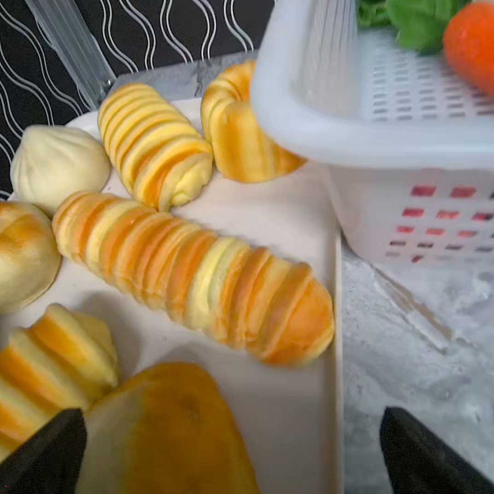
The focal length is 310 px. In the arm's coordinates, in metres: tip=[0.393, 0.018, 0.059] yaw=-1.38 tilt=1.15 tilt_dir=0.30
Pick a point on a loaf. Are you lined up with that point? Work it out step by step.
Loaf: at (163, 452)
Spot straight below the gripper: (258, 451)
Gap right in the picture: about -0.022 m
Gap up in the picture: about -0.005 m
Picture right, in the arm's axes = (cos(yaw), sin(yaw)) = (cos(-1.38), sin(-1.38)) = (0.190, -0.982)
Picture up, in the arm's axes = (-sin(yaw), cos(yaw)) = (0.982, 0.190)
Move = gap right * picture right + gap up * picture up = -0.022 * (0.190, -0.982) + (-0.005) * (0.982, 0.190) = (-0.009, 0.021) m
Target = tip + move = (0.393, 0.018) + (-0.009, 0.021) = (0.384, 0.039) m
Distance to move = sqrt((-0.009)^2 + 0.021^2) = 0.023 m
Lined up (within 0.02 m)? 0.023 >= 0.02, so no
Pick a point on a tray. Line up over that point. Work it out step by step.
Tray: at (284, 221)
Spot straight below the gripper: (258, 451)
Gap right in the picture: about 0.024 m
Gap up in the picture: about 0.113 m
Picture right, in the arm's axes = (cos(yaw), sin(yaw)) = (cos(-1.38), sin(-1.38)) = (0.190, -0.982)
Picture up, in the arm's axes = (-sin(yaw), cos(yaw)) = (0.982, 0.190)
Move = gap right * picture right + gap up * picture up = 0.024 * (0.190, -0.982) + 0.113 * (0.982, 0.190) = (0.116, -0.002) m
Target = tip + move = (0.393, 0.018) + (0.116, -0.002) = (0.509, 0.016) m
Distance to move = sqrt(0.116^2 + (-0.002)^2) = 0.116 m
Lined up before the move (within 0.02 m)? 0.116 >= 0.02, so no
